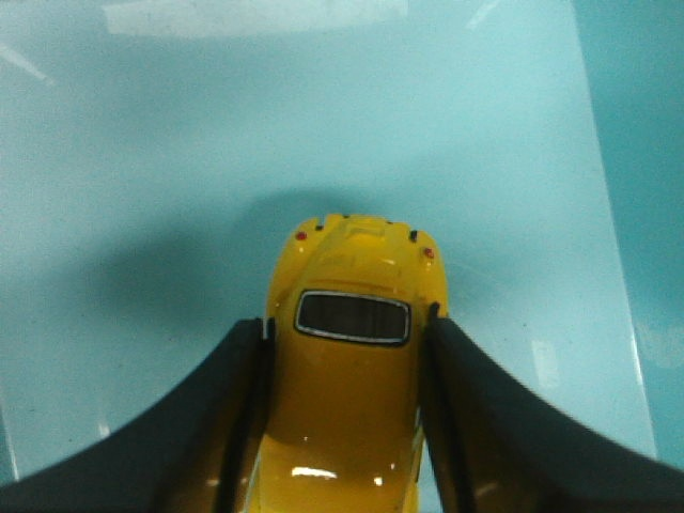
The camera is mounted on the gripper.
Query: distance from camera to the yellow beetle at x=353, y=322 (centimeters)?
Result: 11.2cm
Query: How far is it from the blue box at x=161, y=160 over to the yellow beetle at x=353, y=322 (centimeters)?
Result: 10.7cm
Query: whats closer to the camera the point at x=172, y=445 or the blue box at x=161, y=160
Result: the point at x=172, y=445
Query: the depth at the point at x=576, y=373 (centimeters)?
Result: 19.9cm
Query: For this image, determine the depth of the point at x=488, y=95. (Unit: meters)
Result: 0.199m
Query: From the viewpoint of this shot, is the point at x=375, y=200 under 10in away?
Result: yes
